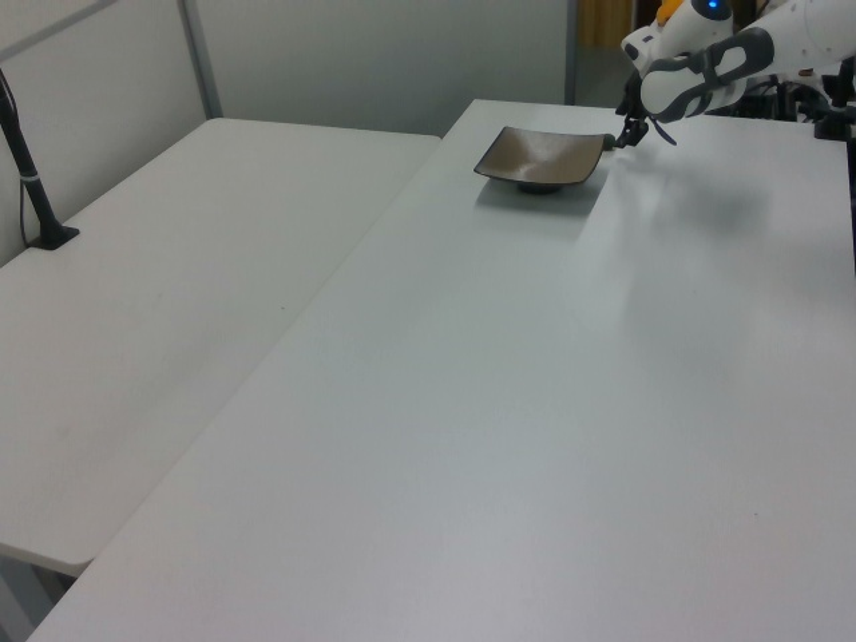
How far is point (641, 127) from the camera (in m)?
1.52
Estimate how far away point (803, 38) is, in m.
1.11
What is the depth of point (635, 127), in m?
1.52
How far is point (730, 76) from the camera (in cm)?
119.5
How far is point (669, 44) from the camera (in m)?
1.37
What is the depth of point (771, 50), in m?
1.14
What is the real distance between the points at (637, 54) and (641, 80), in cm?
5.0
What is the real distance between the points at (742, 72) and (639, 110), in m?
0.35
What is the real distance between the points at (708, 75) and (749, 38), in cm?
8.5
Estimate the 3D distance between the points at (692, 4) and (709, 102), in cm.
15.8
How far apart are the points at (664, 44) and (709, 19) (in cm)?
9.6
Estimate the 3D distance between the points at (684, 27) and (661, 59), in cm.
8.1
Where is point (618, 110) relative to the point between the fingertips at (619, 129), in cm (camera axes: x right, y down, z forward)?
-0.1, -3.9, 0.6
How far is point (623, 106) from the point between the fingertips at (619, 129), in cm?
4.5
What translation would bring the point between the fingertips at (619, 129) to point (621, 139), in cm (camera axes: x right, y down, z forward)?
-0.6, 3.0, -3.8
